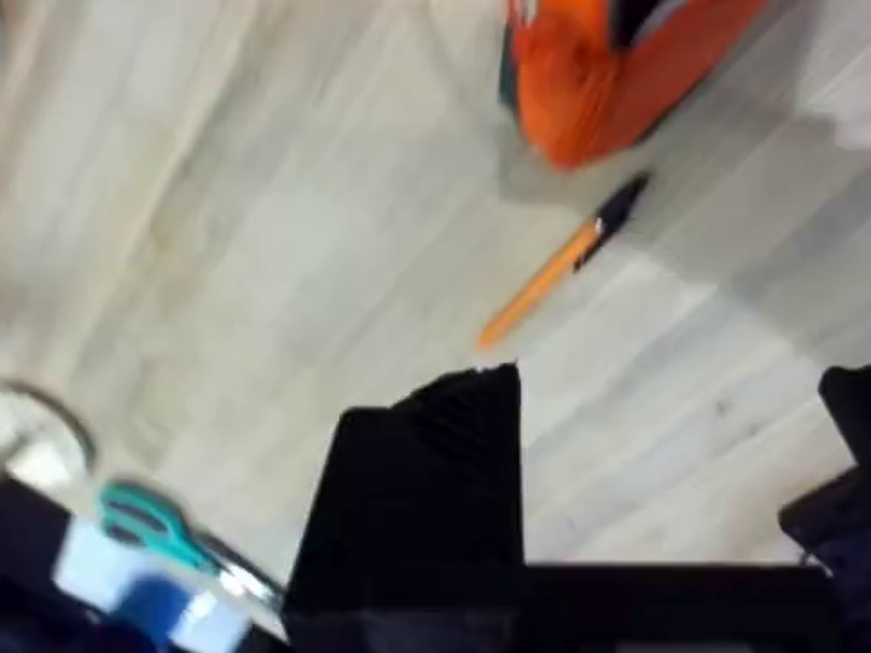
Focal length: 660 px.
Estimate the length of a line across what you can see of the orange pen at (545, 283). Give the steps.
Actual size ≈ 14.0 cm
Edge pixels: (485, 347), (649, 175)
Size in the image = √((649 − 485)² + (347 − 175)²) = 238 px
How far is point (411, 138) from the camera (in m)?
0.350
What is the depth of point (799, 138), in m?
0.317
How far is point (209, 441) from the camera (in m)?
0.498
